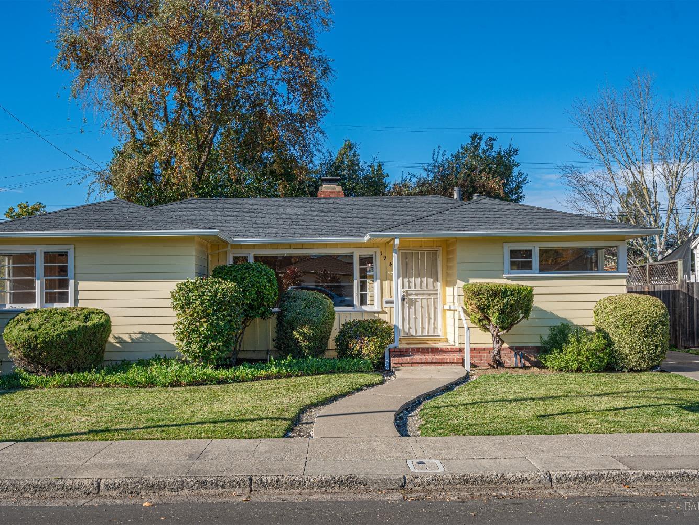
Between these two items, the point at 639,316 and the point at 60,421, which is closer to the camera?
the point at 60,421

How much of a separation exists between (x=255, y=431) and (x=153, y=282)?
5788 millimetres

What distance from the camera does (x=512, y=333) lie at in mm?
12180

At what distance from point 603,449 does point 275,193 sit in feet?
62.4

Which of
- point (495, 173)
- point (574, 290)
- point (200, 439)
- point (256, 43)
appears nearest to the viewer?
point (200, 439)

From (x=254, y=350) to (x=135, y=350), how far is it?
8.48ft

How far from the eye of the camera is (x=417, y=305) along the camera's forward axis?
1341cm

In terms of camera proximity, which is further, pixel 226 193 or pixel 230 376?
pixel 226 193

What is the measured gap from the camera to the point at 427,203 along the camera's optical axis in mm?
16036

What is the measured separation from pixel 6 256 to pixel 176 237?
3.67 meters

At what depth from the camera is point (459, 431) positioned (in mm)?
6848

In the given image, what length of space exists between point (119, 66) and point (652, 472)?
860 inches

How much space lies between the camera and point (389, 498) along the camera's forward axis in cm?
503

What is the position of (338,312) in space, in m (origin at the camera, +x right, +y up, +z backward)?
(-0.26, -1.17, -13.12)

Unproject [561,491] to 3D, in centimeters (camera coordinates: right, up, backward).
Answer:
(193, -208, -519)

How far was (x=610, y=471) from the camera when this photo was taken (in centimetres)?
533

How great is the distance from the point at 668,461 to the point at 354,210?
1078 cm

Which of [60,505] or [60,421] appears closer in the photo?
[60,505]

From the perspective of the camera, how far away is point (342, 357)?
11938 millimetres

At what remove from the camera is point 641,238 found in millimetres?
29191

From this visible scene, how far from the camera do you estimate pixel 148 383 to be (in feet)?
31.9

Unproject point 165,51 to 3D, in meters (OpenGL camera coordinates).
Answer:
(-6.85, 7.87, -20.82)

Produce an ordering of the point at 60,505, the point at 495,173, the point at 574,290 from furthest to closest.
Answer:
the point at 495,173 > the point at 574,290 > the point at 60,505
